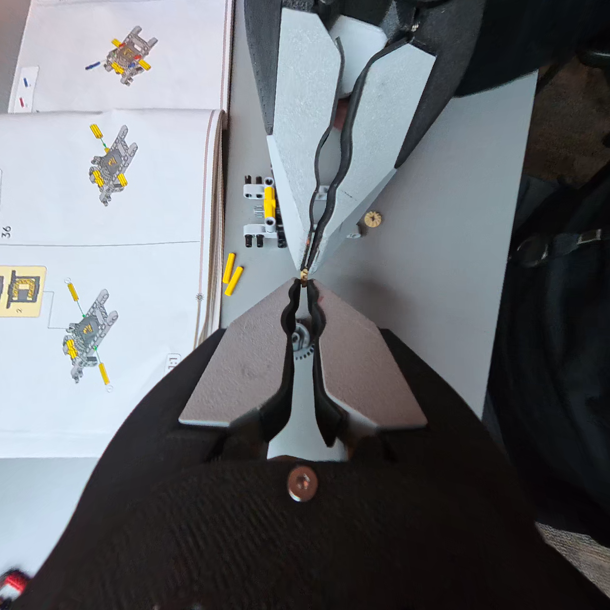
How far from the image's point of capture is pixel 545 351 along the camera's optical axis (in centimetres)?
21.6

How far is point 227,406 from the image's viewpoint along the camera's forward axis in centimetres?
6.8

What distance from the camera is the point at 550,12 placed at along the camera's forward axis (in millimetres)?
184

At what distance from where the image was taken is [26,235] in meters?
0.200

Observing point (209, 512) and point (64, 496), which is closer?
point (209, 512)

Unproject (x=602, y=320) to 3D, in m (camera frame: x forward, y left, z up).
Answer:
(0.184, -0.213, -0.011)

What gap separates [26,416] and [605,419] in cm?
41.3

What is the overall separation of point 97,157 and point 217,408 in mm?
248

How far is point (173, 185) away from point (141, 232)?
43 mm

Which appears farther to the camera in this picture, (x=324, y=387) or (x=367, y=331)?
(x=367, y=331)

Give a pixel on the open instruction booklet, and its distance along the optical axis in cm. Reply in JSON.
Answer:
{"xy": [99, 231], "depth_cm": 19.9}

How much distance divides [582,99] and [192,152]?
1.549m

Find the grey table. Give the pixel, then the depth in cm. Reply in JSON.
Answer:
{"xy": [412, 297], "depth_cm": 19.0}

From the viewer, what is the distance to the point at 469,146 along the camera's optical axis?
21.1 centimetres

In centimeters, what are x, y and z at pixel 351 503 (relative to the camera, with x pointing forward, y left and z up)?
(4.7, -0.9, -3.7)

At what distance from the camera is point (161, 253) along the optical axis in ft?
0.632

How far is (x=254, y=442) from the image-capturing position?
0.071 m

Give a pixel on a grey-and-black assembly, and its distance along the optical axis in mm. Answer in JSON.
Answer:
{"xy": [262, 211], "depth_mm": 190}

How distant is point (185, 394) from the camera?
0.071 m

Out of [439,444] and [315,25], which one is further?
[315,25]
